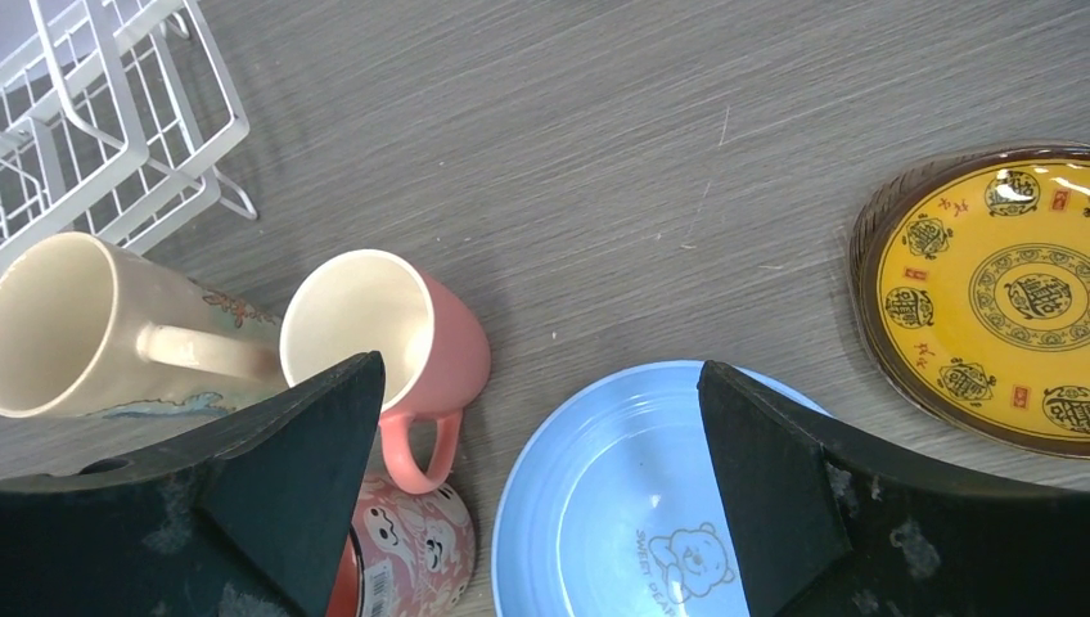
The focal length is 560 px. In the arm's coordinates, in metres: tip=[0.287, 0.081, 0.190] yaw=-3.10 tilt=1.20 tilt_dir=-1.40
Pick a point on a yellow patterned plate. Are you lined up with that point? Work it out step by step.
Yellow patterned plate: at (974, 266)
Where the gripper would land if lowered vertically: (635, 426)
Error right in the image ≈ 0.173 m
Error up in the image ≈ 0.075 m
Image right, in the arm's axes = (cos(yaw), sin(yaw)) = (cos(-3.10), sin(-3.10)) = (-0.999, -0.042)
Image up, in the arm's axes = (-sin(yaw), cos(yaw)) = (0.042, -0.999)
Move = error right × image right + error up × image up = 0.173 × (-0.999, -0.042) + 0.075 × (0.042, -0.999) = (-0.170, -0.082) m
Goal = tip + move = (0.287, 0.081) + (-0.170, -0.082) = (0.117, -0.001) m
Distance to move = √((-0.170)² + (-0.082)²) = 0.189 m
Lined up (within 0.02 m)? 0.189 ≥ 0.02, so no
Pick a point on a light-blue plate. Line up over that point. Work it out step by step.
Light-blue plate: at (611, 536)
Where the gripper would land if lowered vertically: (635, 426)
Error right in the image ≈ -0.017 m
Error up in the image ≈ -0.057 m
Image right, in the arm's axes = (cos(yaw), sin(yaw)) = (cos(-3.10), sin(-3.10)) = (-0.999, -0.042)
Image up, in the arm's axes = (-sin(yaw), cos(yaw)) = (0.042, -0.999)
Move = error right × image right + error up × image up = -0.017 × (-0.999, -0.042) + (-0.057) × (0.042, -0.999) = (0.015, 0.058) m
Goal = tip + move = (0.287, 0.081) + (0.015, 0.058) = (0.302, 0.139) m
Distance to move = √(0.015² + 0.058²) = 0.060 m
Already lined up (within 0.02 m)? 0.060 ≥ 0.02, so no
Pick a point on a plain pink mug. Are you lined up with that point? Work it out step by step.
Plain pink mug: at (369, 305)
Where the gripper would land if lowered vertically: (635, 426)
Error right in the image ≈ -0.135 m
Error up in the image ≈ 0.063 m
Image right, in the arm's axes = (cos(yaw), sin(yaw)) = (cos(-3.10), sin(-3.10)) = (-0.999, -0.042)
Image up, in the arm's axes = (-sin(yaw), cos(yaw)) = (0.042, -0.999)
Move = error right × image right + error up × image up = -0.135 × (-0.999, -0.042) + 0.063 × (0.042, -0.999) = (0.138, -0.057) m
Goal = tip + move = (0.287, 0.081) + (0.138, -0.057) = (0.425, 0.024) m
Distance to move = √(0.138² + (-0.057)²) = 0.149 m
Lined up (within 0.02 m)? 0.149 ≥ 0.02, so no
